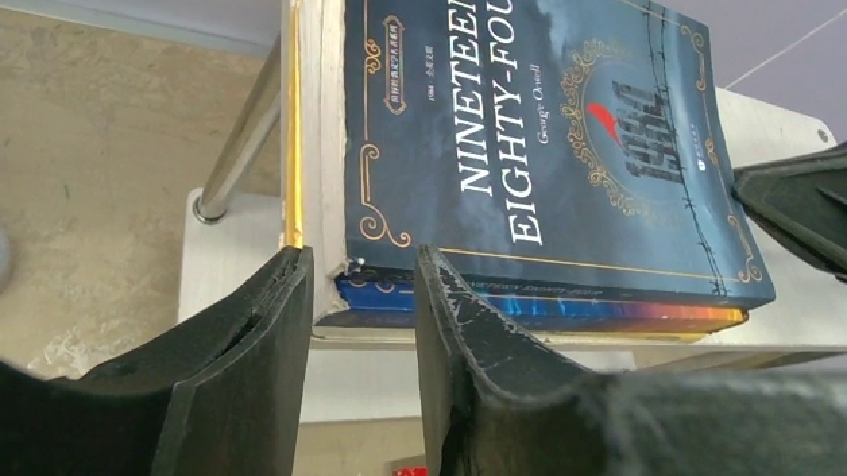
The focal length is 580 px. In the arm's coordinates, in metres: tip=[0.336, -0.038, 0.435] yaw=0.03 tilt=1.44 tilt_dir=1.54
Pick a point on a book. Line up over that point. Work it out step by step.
Book: at (505, 109)
Where the gripper would land: (147, 456)
Offset right in the image ≈ 0.062 m
Offset up in the image ≈ 0.078 m
Image right, in the arm's axes = (cos(yaw), sin(yaw)) = (cos(0.03), sin(0.03)) = (1.000, 0.030)
Image up, in the arm's axes = (-sin(yaw), cos(yaw)) = (-0.030, 1.000)
Move = offset right × image right + offset up × image up = 0.062 × (1.000, 0.030) + 0.078 × (-0.030, 1.000) = (0.060, 0.080) m
Target = tip + move = (0.336, -0.038) + (0.060, 0.080) = (0.396, 0.042) m
Length of the move = √(0.060² + 0.080²) = 0.100 m
Lined up before the move (within 0.02 m)? 0.100 ≥ 0.02, so no
